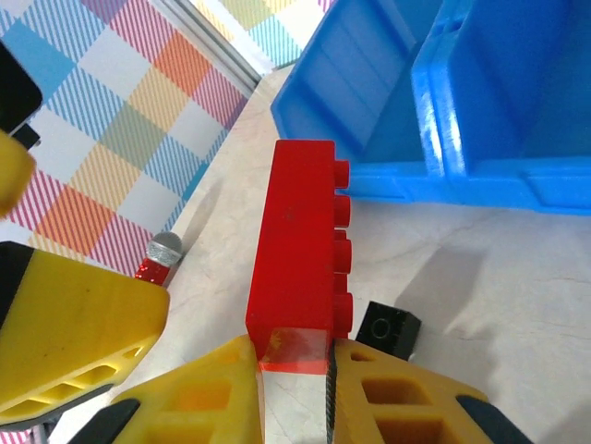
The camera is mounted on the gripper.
Distance to the camera of the red brick seen at column 300, row 245, compared with the bin seen at column 433, row 120: closer.
If the robot picked up the bin seen at column 433, row 120, it would carry it to the red brick seen at column 300, row 245 by moving it to the left in the frame.
The red brick seen at column 300, row 245 is the target; the vertical direction the bin seen at column 433, row 120 needs to travel in the image is down.
